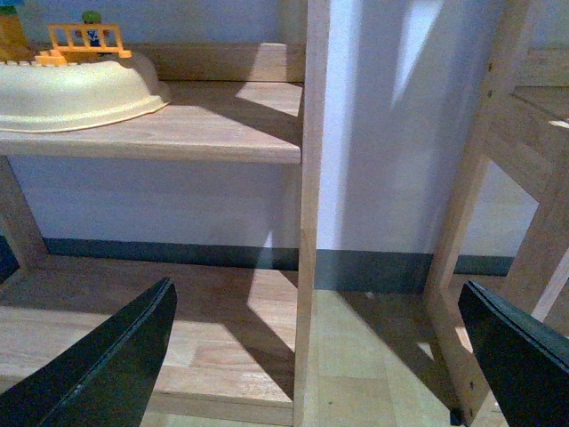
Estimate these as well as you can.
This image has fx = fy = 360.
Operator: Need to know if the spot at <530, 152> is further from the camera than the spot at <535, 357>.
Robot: Yes.
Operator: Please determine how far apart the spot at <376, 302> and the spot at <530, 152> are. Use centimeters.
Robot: Looks like 46.1 centimetres.
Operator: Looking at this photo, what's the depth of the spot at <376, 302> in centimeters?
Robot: I'd estimate 79.7 centimetres.
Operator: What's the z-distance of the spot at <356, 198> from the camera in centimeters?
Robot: Close to 67.4 centimetres.
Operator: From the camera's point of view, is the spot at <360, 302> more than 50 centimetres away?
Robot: Yes.
